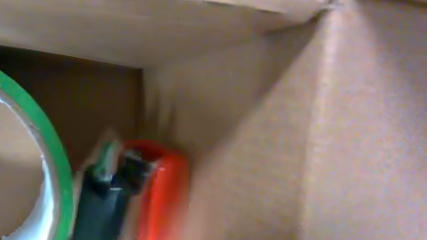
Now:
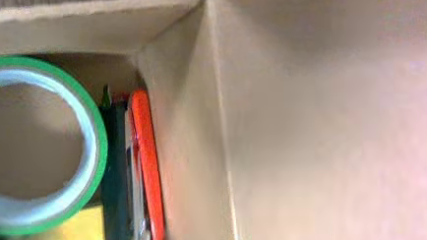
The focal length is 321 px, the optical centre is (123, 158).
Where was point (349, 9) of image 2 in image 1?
out of view
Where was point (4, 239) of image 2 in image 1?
out of view
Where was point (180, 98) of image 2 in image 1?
[206, 168]
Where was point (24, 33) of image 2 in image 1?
out of view
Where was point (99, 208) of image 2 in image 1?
out of view
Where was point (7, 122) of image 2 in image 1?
out of view
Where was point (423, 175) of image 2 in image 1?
out of view
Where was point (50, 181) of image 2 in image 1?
out of view
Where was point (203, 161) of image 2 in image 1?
out of view
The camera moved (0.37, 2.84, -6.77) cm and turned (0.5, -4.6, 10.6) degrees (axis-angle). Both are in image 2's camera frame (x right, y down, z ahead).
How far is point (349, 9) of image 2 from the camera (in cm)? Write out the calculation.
Match in image 1: out of view, so can't triangulate
Estimated depth ≈ 13.6 cm
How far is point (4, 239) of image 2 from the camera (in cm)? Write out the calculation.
Match in image 1: out of view, so can't triangulate
Estimated depth ≈ 19.8 cm
